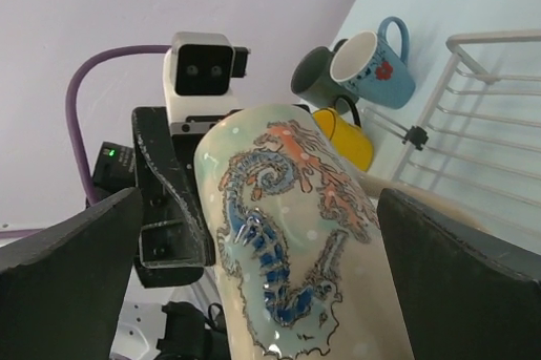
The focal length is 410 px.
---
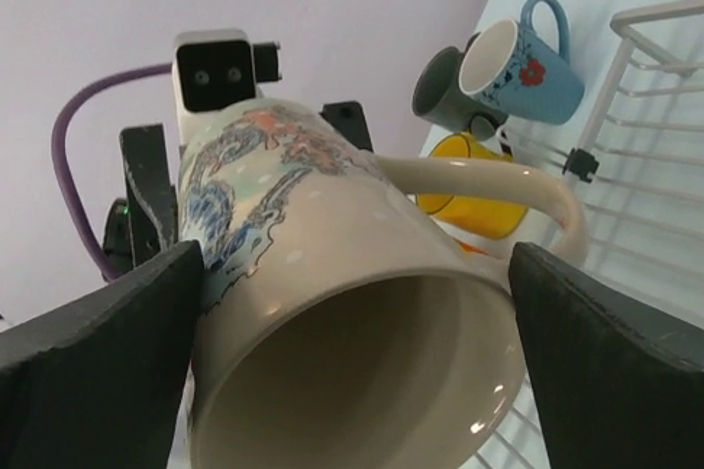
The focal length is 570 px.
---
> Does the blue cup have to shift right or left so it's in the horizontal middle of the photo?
Left.
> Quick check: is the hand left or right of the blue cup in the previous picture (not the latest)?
Left.
